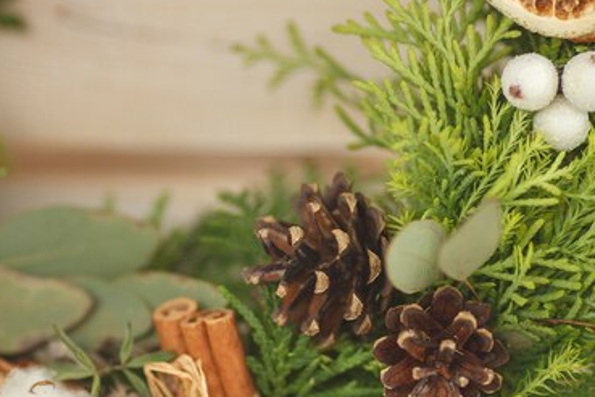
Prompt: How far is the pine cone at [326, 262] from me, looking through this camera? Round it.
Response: 44 centimetres

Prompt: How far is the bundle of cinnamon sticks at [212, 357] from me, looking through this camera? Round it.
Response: 47 centimetres

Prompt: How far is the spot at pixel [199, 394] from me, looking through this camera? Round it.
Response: 47 centimetres

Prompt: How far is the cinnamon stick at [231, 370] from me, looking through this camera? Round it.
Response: 47 centimetres

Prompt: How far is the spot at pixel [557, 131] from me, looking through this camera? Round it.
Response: 44 centimetres

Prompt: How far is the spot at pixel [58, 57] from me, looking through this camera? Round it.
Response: 57 centimetres

